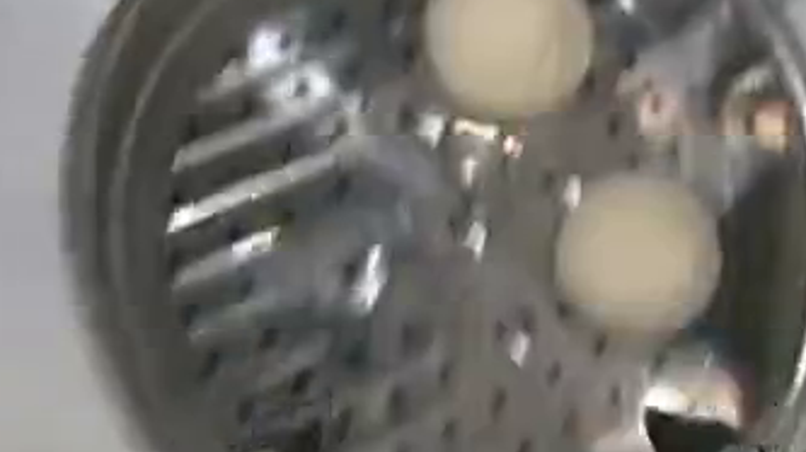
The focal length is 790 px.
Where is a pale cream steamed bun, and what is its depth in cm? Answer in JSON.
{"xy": [507, 18], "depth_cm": 32.7}
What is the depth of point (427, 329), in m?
0.345
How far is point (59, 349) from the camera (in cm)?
44.6
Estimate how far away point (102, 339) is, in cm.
24.9
